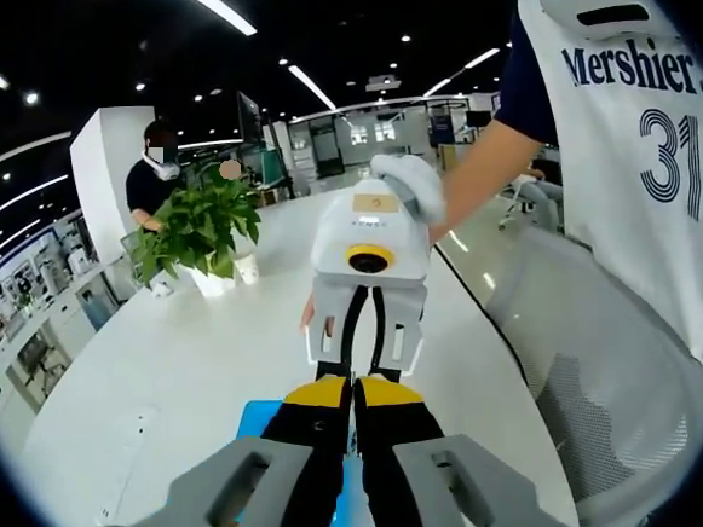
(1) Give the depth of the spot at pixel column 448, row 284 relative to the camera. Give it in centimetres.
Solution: About 48.9 cm.
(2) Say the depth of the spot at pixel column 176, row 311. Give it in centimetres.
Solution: Around 60.4 cm.
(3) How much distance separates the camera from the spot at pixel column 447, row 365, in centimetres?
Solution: Roughly 31.8 cm.
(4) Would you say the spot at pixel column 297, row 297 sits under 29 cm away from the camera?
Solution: no
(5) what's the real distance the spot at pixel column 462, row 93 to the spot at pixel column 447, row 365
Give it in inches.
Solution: My estimate is 259.5 in.
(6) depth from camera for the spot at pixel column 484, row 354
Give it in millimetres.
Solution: Approximately 314 mm.
